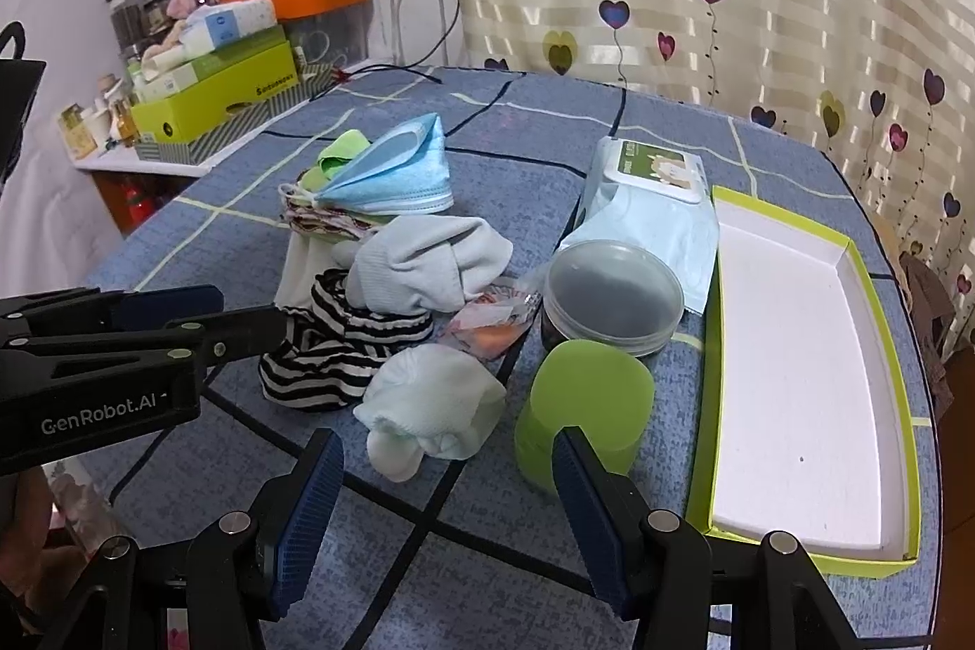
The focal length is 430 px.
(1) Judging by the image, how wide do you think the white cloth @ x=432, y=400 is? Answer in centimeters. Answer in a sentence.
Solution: The true width of the white cloth @ x=432, y=400 is 6.0cm.
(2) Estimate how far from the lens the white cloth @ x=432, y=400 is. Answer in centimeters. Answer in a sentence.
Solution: The image puts the white cloth @ x=432, y=400 at a depth of 18.1cm.
